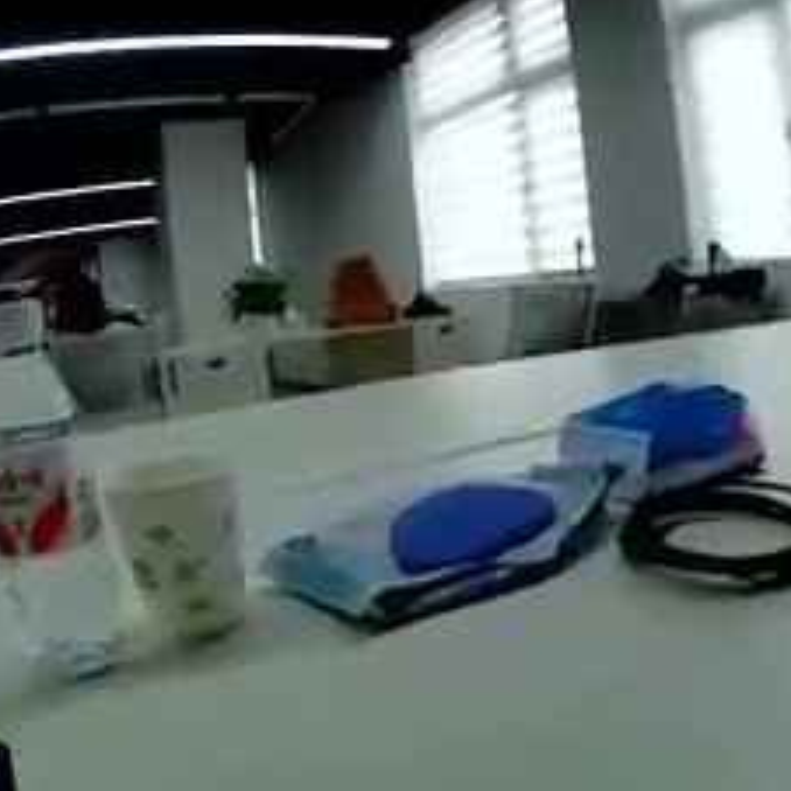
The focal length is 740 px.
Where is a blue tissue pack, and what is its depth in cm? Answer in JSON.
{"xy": [386, 565], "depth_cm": 40.1}
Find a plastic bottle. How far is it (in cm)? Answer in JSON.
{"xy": [36, 498], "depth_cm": 28.8}
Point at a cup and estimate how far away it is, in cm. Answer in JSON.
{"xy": [169, 505], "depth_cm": 33.3}
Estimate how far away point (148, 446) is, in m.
0.932
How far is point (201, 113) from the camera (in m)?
5.500
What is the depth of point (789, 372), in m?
1.016
